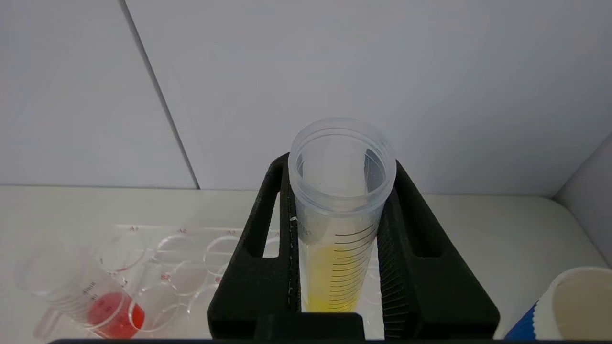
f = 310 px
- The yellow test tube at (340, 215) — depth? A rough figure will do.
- 10 cm
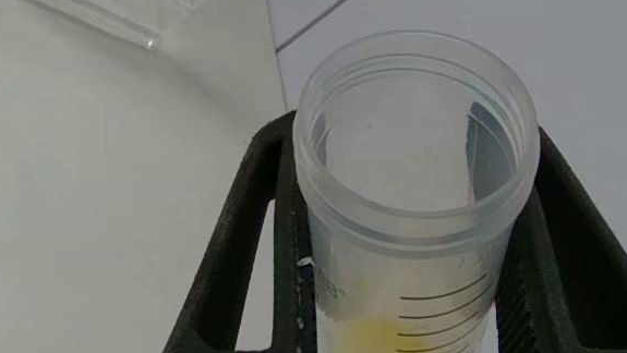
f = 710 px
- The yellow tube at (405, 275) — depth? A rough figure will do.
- 10 cm
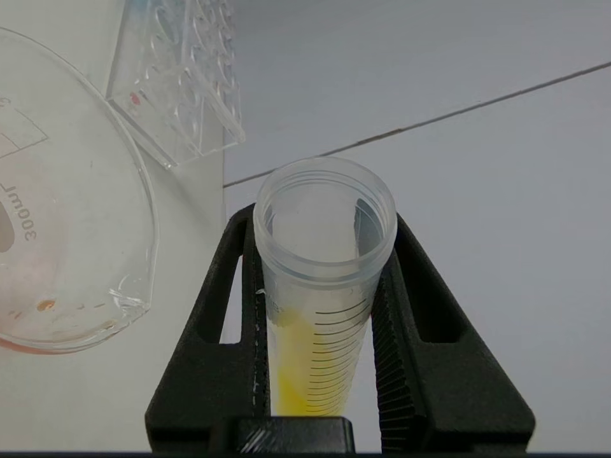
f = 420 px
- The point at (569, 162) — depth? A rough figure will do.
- 34 cm
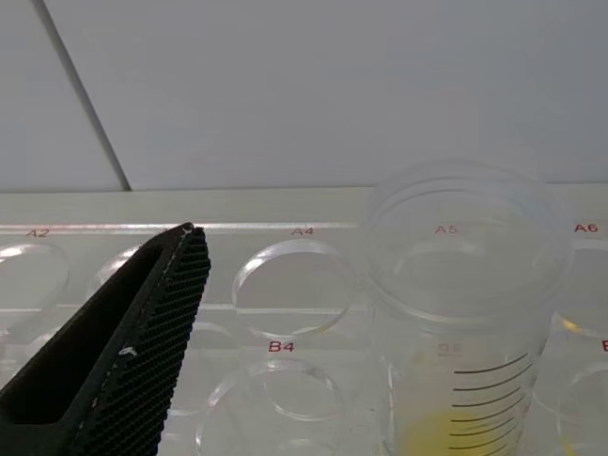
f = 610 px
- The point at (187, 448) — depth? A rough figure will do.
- 19 cm
